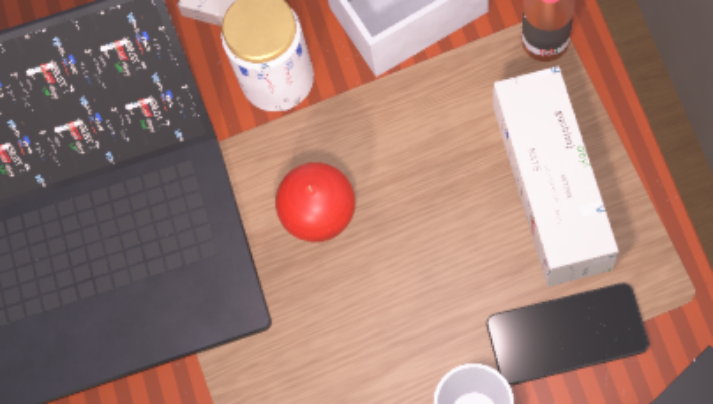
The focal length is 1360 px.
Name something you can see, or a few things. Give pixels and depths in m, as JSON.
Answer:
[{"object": "jar", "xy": [267, 52], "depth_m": 1.359}, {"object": "bottle", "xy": [547, 16], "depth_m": 1.383}]

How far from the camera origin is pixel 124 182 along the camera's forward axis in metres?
1.466

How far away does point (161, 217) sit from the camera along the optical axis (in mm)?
1448

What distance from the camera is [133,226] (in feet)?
4.751

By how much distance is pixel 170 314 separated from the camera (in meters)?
1.416

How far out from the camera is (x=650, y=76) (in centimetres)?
245.3

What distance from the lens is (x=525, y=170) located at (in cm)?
136.7

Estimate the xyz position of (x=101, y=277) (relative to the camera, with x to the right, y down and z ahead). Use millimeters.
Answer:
(-266, 79, 1434)

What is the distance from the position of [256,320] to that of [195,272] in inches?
3.31

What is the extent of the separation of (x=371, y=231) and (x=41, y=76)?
0.373m

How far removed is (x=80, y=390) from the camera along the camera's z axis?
140.2cm

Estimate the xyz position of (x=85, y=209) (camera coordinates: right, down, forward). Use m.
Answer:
(-0.288, 0.007, 1.460)

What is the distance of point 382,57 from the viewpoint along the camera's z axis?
145.6cm
